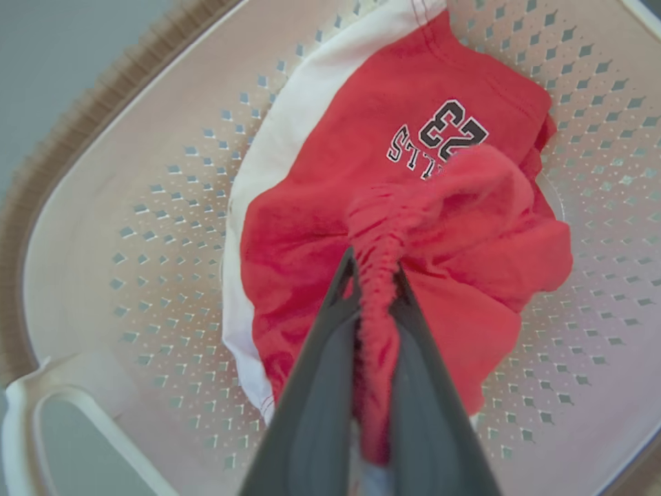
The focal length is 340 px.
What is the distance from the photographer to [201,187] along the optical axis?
0.187 m

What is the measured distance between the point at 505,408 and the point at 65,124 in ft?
0.760

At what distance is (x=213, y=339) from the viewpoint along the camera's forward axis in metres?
0.219

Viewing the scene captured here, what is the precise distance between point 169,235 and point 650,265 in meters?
0.250

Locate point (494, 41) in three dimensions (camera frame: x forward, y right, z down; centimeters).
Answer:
(18.2, 9.5, -12.0)

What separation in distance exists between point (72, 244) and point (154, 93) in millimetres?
69

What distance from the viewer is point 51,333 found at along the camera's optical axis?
0.130 metres

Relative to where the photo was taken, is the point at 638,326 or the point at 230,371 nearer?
the point at 638,326

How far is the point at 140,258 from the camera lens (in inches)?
6.93

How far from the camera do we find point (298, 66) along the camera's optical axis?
6.75 inches

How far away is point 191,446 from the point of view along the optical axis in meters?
0.156

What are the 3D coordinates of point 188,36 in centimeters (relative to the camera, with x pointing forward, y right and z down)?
(12.5, -5.3, -7.9)

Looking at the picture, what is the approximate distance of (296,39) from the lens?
0.157 m

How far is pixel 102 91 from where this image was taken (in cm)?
12.0

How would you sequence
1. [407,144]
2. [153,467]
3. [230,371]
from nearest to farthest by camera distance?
[153,467] → [407,144] → [230,371]

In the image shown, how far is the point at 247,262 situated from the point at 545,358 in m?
0.170

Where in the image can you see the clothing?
(441,206)

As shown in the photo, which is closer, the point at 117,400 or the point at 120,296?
the point at 117,400
